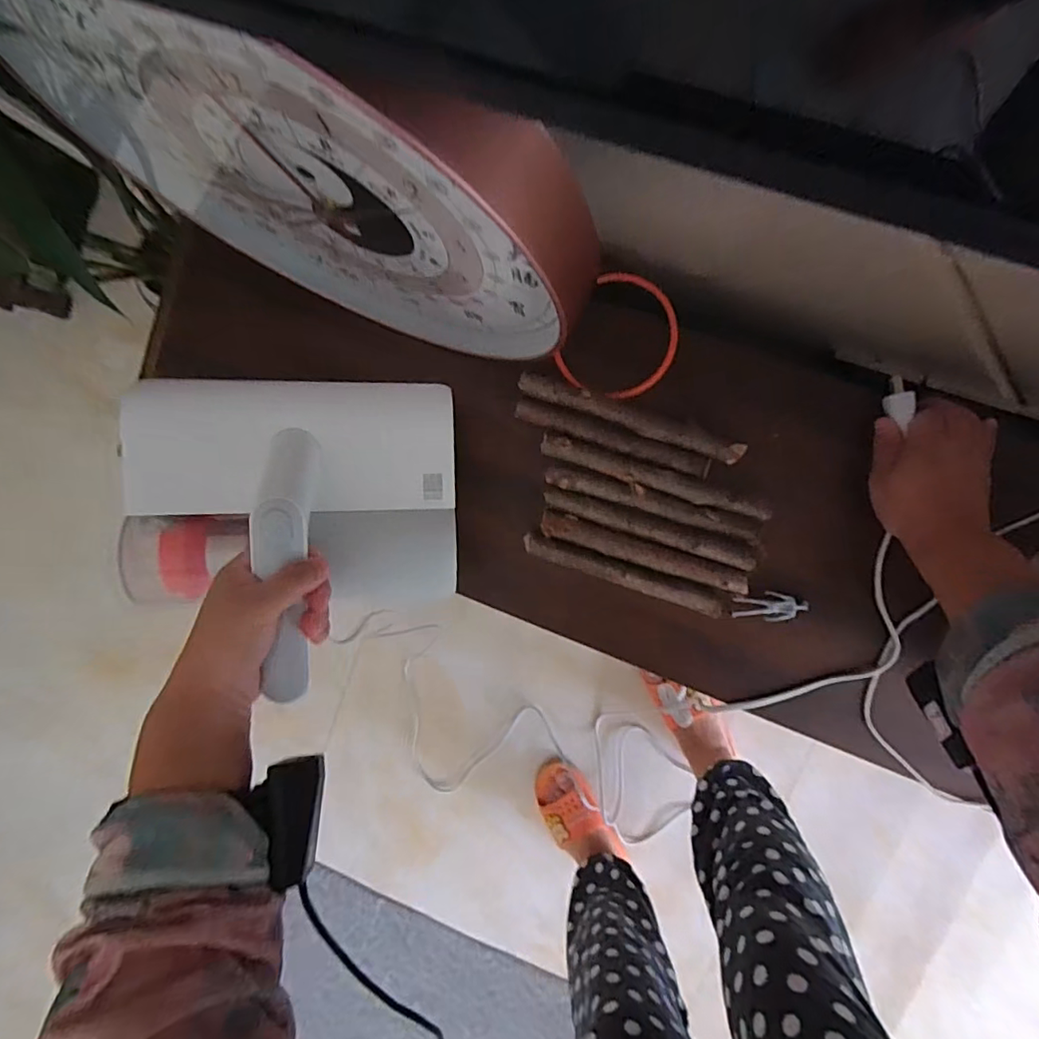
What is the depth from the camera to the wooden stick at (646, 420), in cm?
47.1
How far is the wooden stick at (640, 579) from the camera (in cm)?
48.7
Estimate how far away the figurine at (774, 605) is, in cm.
47.4
